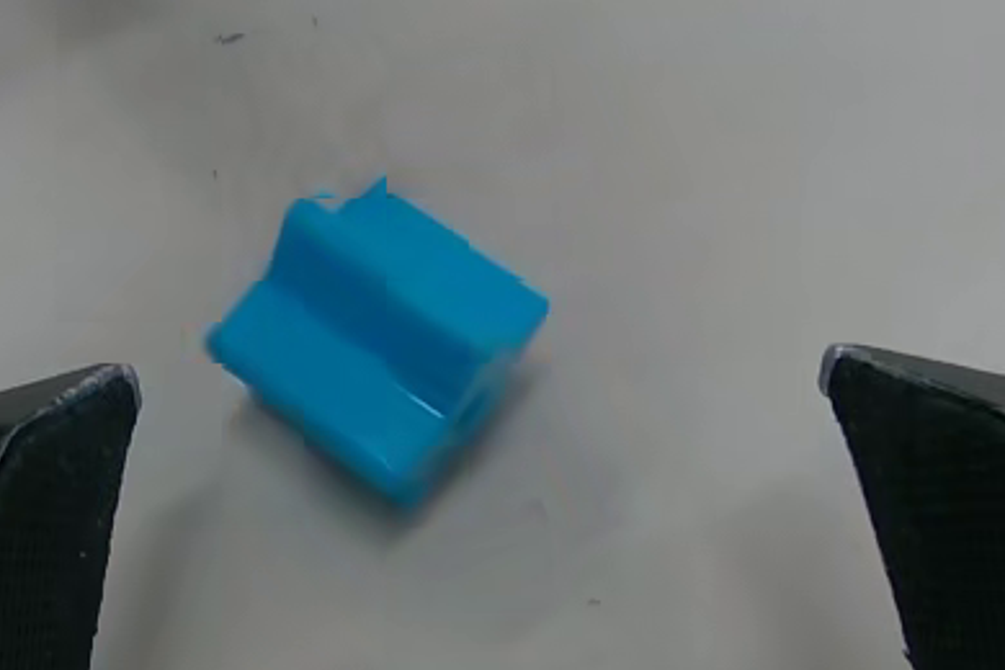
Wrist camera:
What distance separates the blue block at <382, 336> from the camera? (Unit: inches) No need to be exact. about 5 inches
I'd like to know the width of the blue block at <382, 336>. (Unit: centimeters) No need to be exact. about 3 centimeters
